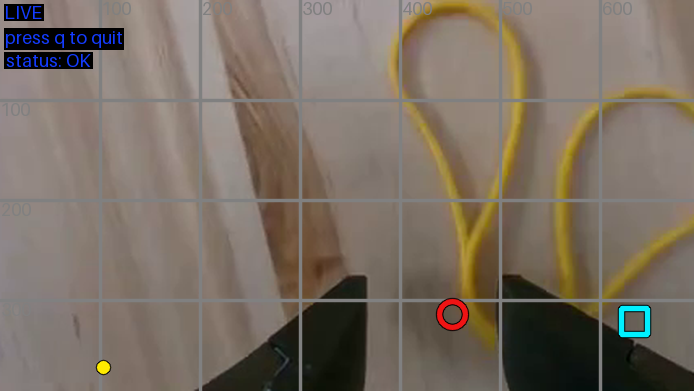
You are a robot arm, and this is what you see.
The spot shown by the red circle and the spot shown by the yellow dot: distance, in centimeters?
8.1 cm.

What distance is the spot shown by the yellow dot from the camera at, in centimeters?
12.3 cm.

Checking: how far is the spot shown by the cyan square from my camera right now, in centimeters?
11.5 cm.

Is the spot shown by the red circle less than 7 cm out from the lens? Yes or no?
No.

